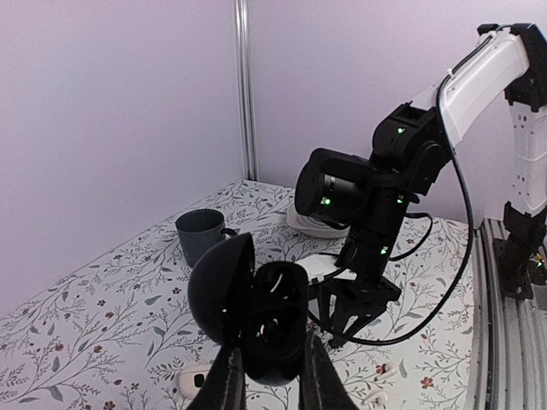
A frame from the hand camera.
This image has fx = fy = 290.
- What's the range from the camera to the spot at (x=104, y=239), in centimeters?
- 57 cm
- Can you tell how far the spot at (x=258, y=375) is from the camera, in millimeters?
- 82 mm
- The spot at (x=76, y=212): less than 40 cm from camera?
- no
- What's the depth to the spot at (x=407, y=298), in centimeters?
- 42 cm
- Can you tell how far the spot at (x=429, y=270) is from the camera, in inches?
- 19 in
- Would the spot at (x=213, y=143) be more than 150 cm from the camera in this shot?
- no
